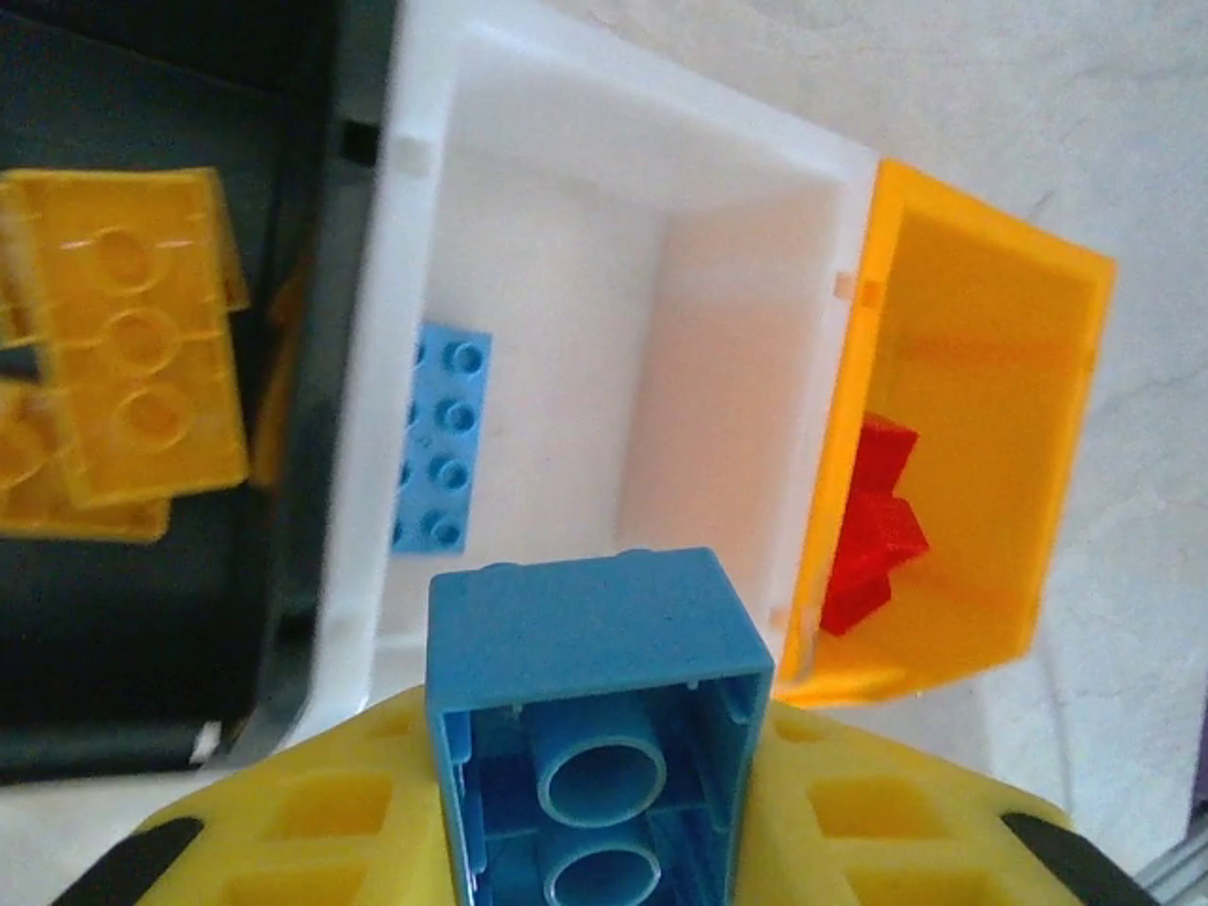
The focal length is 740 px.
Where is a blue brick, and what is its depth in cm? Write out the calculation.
Position in the image: (601, 661)
Edges: (429, 727), (761, 727)
Size in the image = 761 - 429 = 332 px
Actual size ~ 3.1 cm
Depth = focal length * actual size / size in the image = 740 * 3.1 / 332 = 6.9 cm
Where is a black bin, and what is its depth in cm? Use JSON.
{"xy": [170, 642], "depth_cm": 19.4}
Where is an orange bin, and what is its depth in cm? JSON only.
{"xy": [982, 378], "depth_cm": 27.9}
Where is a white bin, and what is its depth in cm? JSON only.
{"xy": [567, 170], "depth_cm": 22.2}
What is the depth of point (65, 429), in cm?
14.6
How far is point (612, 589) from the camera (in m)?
0.079
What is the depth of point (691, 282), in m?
0.237
